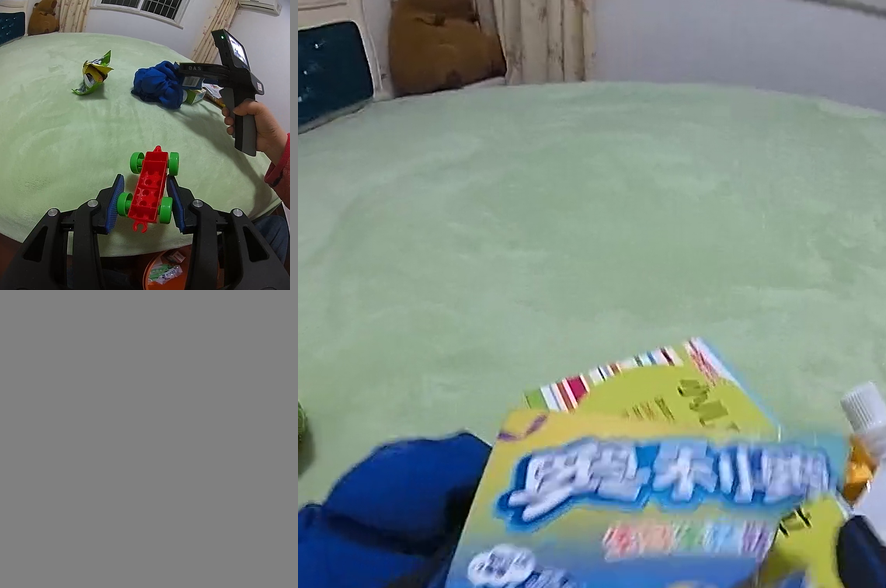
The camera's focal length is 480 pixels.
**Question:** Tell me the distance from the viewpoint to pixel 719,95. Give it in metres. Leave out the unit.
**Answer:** 1.124

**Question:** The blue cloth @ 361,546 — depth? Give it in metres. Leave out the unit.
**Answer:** 0.100

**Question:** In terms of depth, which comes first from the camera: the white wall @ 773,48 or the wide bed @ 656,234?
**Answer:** wide bed

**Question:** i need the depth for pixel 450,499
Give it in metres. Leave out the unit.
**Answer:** 0.106

